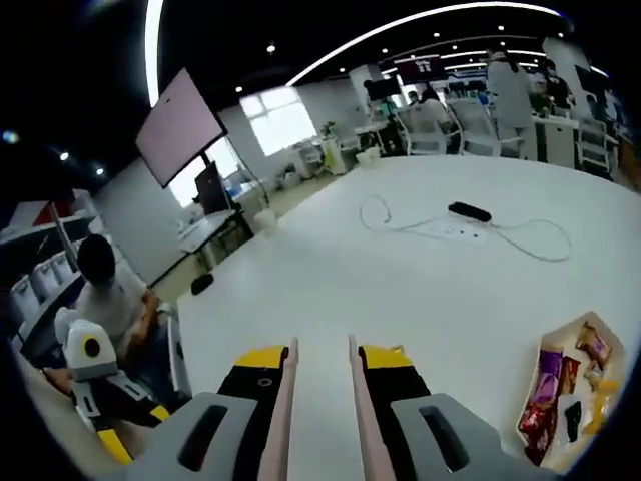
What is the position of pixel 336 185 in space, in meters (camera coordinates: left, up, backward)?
(-0.056, 0.288, -0.946)

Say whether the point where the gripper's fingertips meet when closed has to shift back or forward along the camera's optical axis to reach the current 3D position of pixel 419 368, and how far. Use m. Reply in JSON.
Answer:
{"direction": "forward", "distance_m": 0.089}

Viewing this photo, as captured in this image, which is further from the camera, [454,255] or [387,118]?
[387,118]

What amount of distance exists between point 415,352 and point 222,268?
67.2 cm

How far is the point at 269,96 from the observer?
13.603ft

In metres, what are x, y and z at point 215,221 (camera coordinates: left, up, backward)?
(0.501, 0.124, -0.891)

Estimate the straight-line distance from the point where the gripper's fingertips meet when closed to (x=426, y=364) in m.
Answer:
0.173

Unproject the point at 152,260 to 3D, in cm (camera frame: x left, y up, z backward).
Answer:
(365.3, -24.4, -344.9)

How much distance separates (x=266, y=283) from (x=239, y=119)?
4.960 m

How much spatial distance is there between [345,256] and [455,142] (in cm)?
184.5

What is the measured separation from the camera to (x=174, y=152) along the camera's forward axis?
70.3 centimetres

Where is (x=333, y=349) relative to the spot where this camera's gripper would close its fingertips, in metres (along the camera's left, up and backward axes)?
(-0.002, -0.096, -0.167)

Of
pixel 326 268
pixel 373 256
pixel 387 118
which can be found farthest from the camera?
pixel 387 118

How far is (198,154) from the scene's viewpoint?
0.695 metres

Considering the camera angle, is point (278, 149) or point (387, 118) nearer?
point (387, 118)

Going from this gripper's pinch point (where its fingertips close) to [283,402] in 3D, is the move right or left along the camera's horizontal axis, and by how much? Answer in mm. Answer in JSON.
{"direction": "left", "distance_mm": 25}

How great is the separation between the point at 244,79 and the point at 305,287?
15.734ft

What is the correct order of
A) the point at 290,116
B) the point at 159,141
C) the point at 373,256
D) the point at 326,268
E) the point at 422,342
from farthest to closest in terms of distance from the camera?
the point at 290,116
the point at 159,141
the point at 326,268
the point at 373,256
the point at 422,342

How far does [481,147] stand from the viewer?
45.89 inches

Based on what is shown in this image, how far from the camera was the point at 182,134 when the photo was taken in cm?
63.1

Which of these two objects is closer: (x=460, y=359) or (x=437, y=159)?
(x=460, y=359)

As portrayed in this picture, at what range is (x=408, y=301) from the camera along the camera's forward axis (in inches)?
12.25

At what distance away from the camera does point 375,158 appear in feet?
3.288

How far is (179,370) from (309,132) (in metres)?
5.560

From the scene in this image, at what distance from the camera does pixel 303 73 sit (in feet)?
12.525

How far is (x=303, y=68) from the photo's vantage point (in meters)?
3.638

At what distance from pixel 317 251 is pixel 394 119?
388.4 cm
